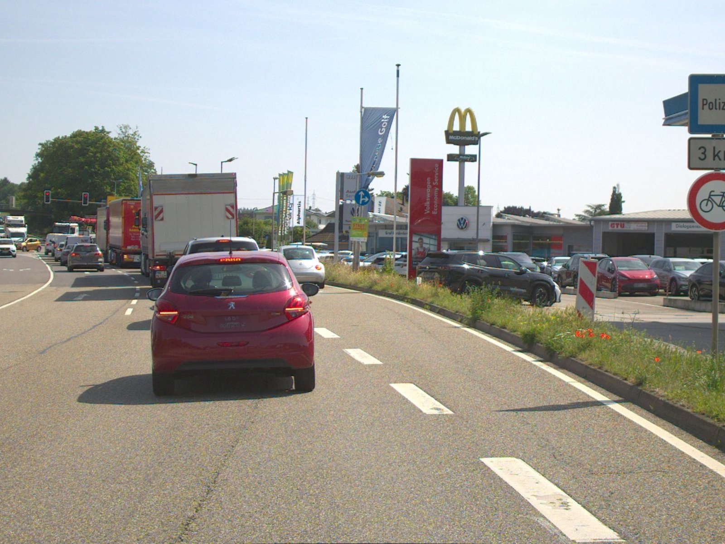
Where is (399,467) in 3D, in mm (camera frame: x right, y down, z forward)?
(256, 1335, 10715)

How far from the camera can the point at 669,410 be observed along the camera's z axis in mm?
13437

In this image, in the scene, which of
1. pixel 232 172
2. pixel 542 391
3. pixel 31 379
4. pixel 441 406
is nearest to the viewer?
pixel 441 406

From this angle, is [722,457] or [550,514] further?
[722,457]

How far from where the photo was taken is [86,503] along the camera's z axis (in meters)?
9.38

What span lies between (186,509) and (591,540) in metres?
2.39

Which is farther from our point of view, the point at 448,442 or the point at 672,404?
the point at 672,404

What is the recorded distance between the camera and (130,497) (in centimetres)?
939

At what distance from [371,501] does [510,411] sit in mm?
5025

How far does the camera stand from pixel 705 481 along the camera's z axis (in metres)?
9.90

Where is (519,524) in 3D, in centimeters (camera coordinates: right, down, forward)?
(84, 135, 838)

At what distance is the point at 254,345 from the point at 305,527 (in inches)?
277

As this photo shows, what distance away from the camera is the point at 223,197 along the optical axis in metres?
46.5

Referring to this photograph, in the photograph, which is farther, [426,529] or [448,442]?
[448,442]

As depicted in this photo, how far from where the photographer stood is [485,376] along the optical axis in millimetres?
17767

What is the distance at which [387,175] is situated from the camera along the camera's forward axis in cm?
6205

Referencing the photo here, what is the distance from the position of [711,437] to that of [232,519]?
184 inches

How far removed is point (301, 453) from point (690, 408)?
3467mm

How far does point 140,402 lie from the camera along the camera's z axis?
15.5 meters

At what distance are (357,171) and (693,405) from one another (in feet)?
184

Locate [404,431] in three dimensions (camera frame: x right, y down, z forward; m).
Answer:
(0.34, 1.29, 12.61)

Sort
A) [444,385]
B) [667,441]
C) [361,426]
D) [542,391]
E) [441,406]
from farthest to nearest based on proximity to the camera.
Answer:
[444,385] → [542,391] → [441,406] → [361,426] → [667,441]

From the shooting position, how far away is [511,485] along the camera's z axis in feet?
31.7
